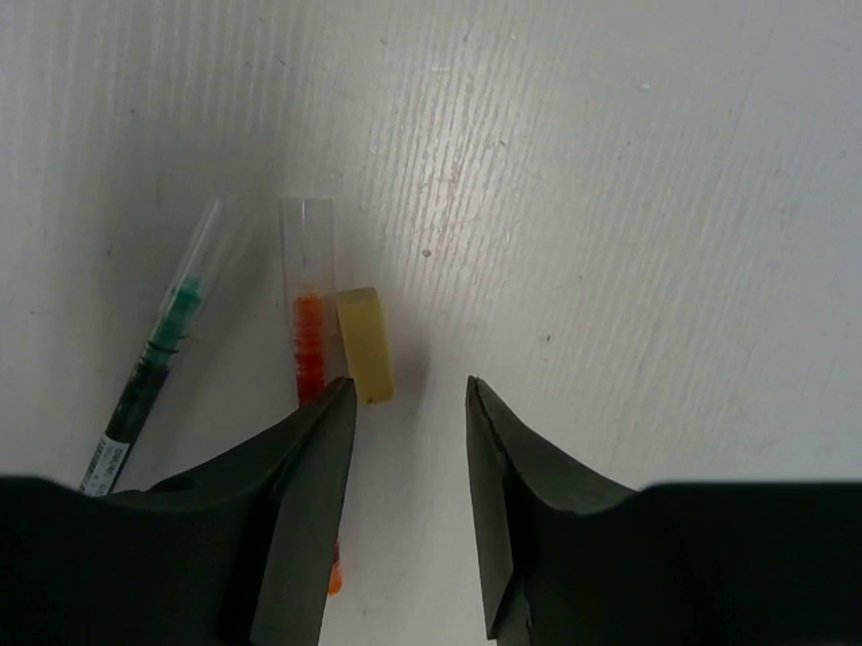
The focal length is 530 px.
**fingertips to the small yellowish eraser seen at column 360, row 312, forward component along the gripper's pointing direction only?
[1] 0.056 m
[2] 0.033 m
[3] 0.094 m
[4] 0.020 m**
[4]

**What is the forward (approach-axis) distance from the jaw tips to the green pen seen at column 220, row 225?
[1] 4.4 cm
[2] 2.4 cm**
[1]

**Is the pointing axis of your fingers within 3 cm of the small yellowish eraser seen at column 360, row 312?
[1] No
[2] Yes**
[2]

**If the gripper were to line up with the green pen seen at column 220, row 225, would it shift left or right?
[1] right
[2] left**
[2]

